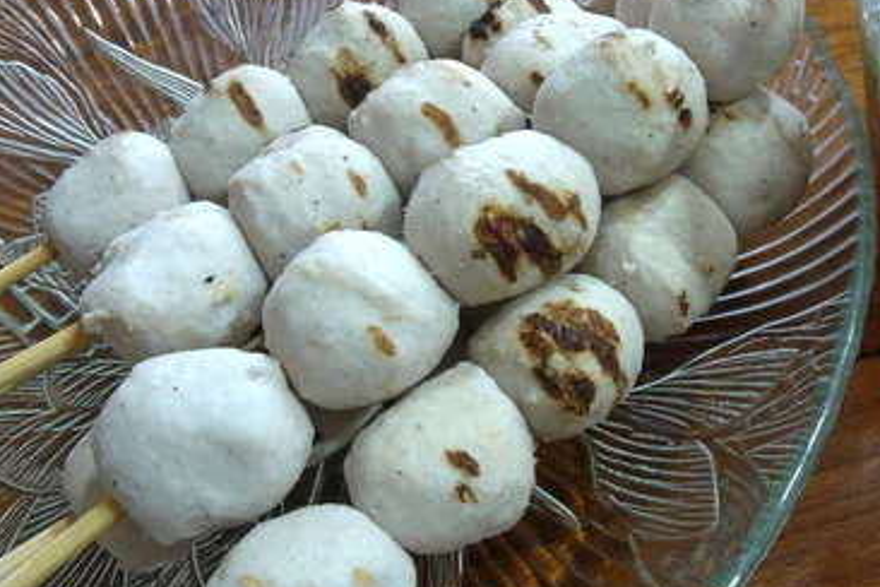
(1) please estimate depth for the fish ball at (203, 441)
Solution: 22.6 cm
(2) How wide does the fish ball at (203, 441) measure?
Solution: 2.7 cm
